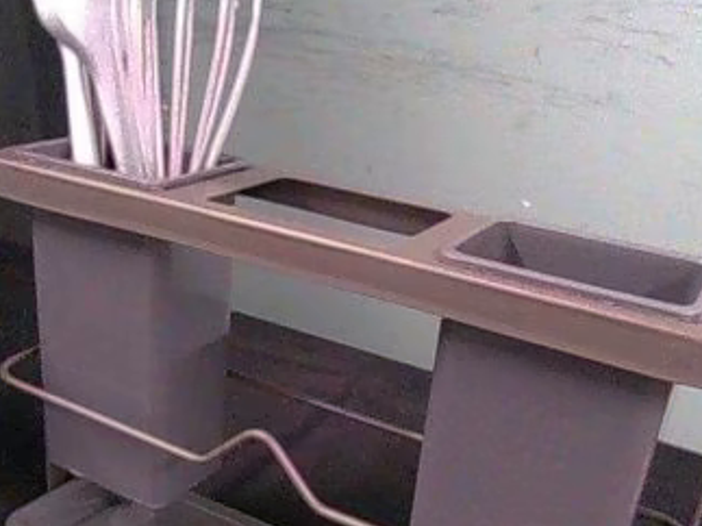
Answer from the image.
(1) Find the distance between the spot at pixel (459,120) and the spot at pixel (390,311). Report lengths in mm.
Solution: 204 mm
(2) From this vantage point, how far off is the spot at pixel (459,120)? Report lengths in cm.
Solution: 80.1 cm
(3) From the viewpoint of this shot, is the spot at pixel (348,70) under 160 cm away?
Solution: Yes
